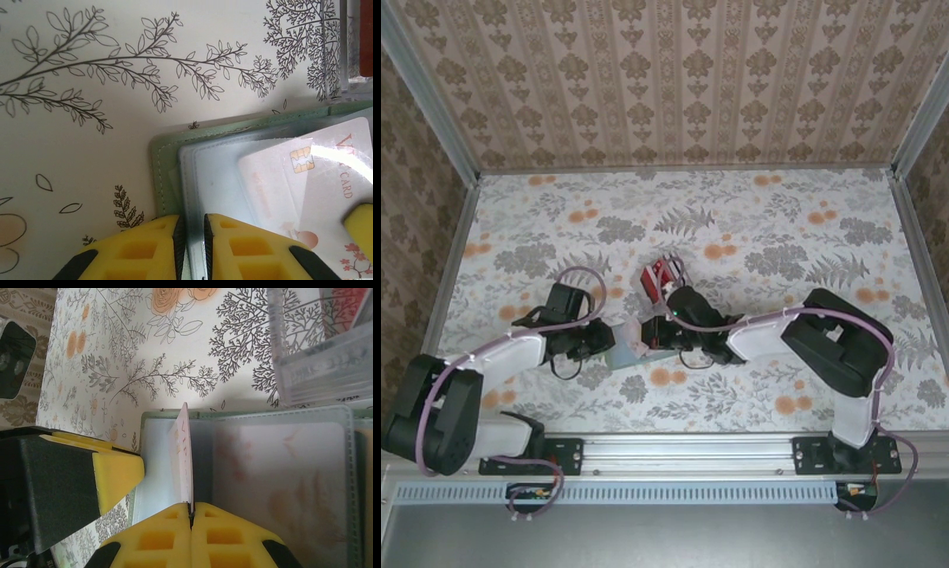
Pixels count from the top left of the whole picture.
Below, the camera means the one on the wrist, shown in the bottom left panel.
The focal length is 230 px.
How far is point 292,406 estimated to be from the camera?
0.096 meters

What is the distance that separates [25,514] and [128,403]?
10.7 centimetres

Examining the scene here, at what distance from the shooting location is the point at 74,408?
290 millimetres

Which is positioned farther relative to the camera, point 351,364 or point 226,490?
point 226,490

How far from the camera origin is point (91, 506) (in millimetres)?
121

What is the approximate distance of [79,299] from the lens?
312 mm

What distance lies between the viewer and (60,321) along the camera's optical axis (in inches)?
14.80

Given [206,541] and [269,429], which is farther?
[269,429]

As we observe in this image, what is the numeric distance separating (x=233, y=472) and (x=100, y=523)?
161 millimetres

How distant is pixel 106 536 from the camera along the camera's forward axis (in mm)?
202

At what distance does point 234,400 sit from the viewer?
0.117 meters

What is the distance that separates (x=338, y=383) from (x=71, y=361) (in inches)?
12.78

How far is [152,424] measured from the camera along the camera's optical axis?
0.538ft

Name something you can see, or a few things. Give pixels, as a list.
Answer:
- clear plastic box (314, 364)

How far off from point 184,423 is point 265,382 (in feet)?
0.140

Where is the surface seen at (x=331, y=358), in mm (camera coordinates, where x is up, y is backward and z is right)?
(27, -86, 55)

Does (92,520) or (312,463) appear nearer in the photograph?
(312,463)

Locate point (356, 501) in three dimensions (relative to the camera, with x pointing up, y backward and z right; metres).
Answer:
(-0.025, -0.077, 0.057)
